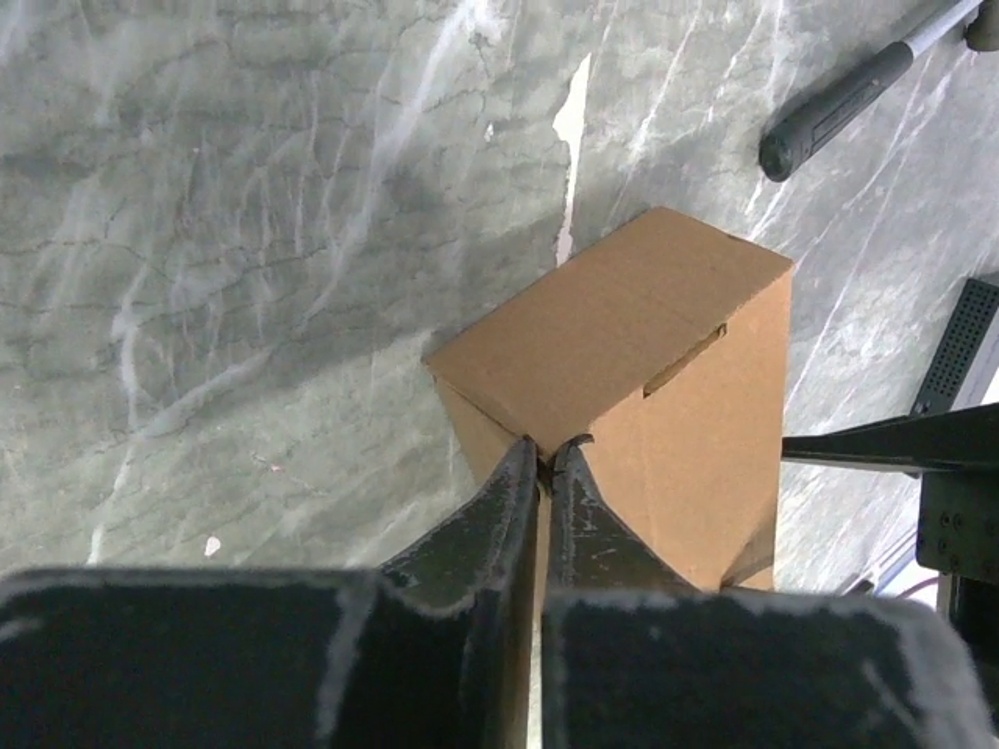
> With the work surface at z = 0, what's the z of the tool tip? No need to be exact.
2 inches.
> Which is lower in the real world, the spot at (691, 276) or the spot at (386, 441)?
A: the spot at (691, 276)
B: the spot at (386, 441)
B
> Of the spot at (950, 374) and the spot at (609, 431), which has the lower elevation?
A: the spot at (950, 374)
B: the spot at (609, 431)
A
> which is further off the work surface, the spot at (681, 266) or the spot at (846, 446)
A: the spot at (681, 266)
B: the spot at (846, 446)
B
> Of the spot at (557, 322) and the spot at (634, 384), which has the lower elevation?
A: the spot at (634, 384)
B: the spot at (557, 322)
B
